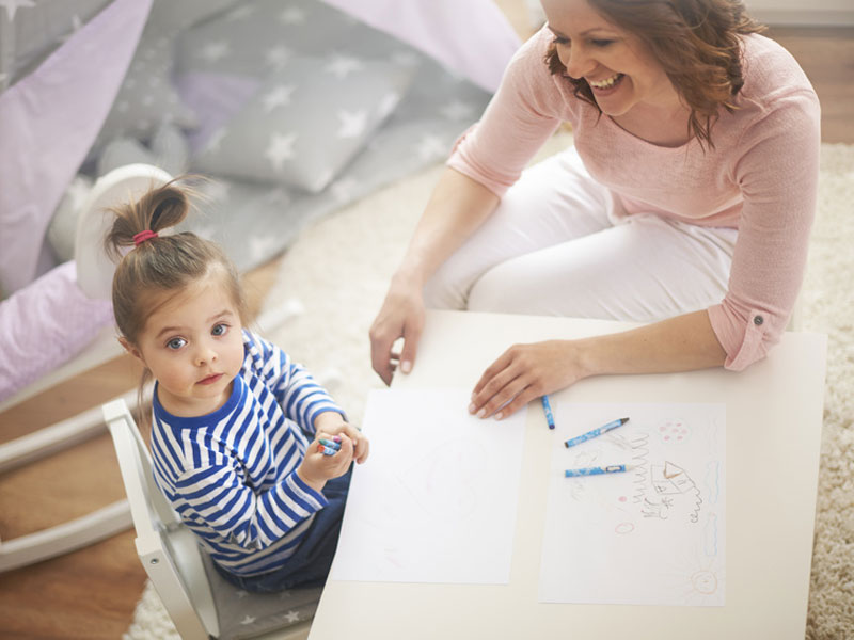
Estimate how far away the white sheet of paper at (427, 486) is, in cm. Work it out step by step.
Opposite edges: (348, 490), (518, 490)
True span ~ 19.6 cm
Apparent span = 518 - 348 = 170 px
Focal length ~ 860 px
Distance from the camera = focal length * true span / apparent span = 860 * 19.6 / 170 = 99.2 cm
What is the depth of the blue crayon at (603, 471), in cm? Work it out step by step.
Opposite edges: (564, 474), (633, 467)
True span ~ 7.8 cm
Apparent span = sqrt((633 - 564)**2 + (474 - 467)**2) = 69 px
Distance from the camera = focal length * true span / apparent span = 860 * 7.8 / 69 = 97.2 cm
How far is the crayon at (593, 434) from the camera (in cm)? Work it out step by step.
Opposite edges: (564, 446), (629, 418)
True span ~ 8.2 cm
Apparent span = sqrt((629 - 564)**2 + (446 - 418)**2) = 71 px
Distance from the camera = focal length * true span / apparent span = 860 * 8.2 / 71 = 99.3 cm
